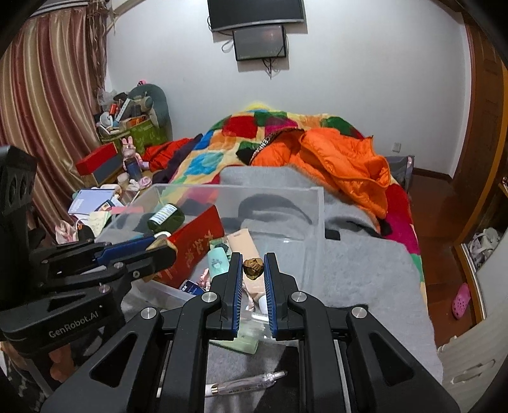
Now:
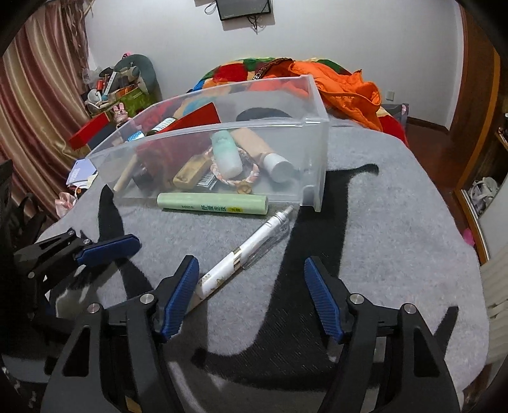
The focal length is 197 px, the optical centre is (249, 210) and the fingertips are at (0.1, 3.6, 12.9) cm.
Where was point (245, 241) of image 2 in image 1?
[234, 380]
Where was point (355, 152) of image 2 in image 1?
[350, 283]
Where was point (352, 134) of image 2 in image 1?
[353, 252]
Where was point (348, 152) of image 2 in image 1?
[343, 283]
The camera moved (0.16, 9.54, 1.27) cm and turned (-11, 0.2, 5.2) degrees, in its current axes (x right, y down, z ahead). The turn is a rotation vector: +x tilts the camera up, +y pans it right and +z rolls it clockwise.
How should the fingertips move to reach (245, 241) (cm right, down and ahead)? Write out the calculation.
Same point in image 1: (234, 380)
Lens distortion: too large to triangulate
Estimated depth ≈ 12.9 cm
Right of the camera = (x − centre x) × depth ÷ focal length = (245 − 249) × 12.9 ÷ 197 = -0.3 cm
Down from the camera = (y − centre y) × depth ÷ focal length = (241 − 210) × 12.9 ÷ 197 = 2.0 cm
Offset = (right, down, depth) − fingertips = (-0.3, 2.0, 12.9) − (0.1, 3.6, 12.9) = (-0.4, -1.6, 0.0) cm
Between the fingers? maybe
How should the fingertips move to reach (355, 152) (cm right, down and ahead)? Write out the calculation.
Same point in image 1: (350, 283)
Lens distortion: too large to triangulate
Estimated depth ≈ 18.3 cm
Right of the camera ≈ 11.4 cm
Down from the camera ≈ -6.3 cm
Offset = (right, down, depth) − fingertips = (11.4, -6.3, 18.3) − (0.1, 3.6, 12.9) = (11.3, -9.9, 5.4) cm
Between the fingers? no
